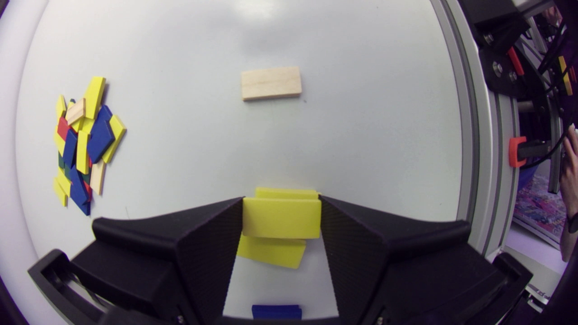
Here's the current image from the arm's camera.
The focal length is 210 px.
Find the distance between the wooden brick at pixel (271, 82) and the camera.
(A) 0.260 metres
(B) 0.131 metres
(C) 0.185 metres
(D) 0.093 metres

(B) 0.131 metres

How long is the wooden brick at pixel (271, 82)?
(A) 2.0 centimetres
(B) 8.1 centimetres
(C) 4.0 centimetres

(C) 4.0 centimetres

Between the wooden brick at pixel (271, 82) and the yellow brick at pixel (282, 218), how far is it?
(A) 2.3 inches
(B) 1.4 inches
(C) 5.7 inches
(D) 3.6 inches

(D) 3.6 inches

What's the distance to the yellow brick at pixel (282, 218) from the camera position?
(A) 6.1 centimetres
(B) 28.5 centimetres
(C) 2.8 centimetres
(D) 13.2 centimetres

(D) 13.2 centimetres

